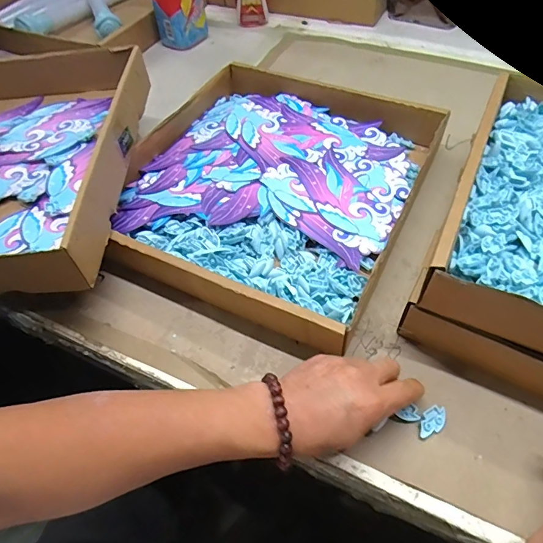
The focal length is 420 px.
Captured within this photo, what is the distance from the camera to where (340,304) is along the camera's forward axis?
1.372 ft

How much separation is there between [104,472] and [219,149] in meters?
0.416

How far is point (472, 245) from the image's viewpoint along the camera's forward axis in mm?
387

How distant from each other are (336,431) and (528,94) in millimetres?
474

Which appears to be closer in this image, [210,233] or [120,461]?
[120,461]

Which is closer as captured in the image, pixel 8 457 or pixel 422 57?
pixel 8 457

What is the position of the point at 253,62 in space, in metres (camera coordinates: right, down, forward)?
(-0.034, -0.396, 0.791)

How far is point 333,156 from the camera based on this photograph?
549mm

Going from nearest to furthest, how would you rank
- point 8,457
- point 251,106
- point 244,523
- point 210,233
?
point 8,457
point 210,233
point 251,106
point 244,523

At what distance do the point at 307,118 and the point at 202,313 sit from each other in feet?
1.080

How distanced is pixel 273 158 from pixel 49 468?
1.362 ft

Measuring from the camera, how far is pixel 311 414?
31.3 cm

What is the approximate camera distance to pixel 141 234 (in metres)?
0.491

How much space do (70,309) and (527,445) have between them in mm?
461

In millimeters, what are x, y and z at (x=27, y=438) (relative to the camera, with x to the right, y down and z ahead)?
(-155, 106, 266)

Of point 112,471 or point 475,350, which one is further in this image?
point 475,350

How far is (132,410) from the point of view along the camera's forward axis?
29.7cm

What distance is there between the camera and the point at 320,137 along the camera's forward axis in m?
0.570

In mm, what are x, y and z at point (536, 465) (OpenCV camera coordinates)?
(218, 159, 344)

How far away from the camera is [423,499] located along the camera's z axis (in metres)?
0.332

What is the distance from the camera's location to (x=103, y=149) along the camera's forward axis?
435mm

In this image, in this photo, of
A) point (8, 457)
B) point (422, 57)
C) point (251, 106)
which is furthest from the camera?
point (422, 57)

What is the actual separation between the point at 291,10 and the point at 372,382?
82.4cm
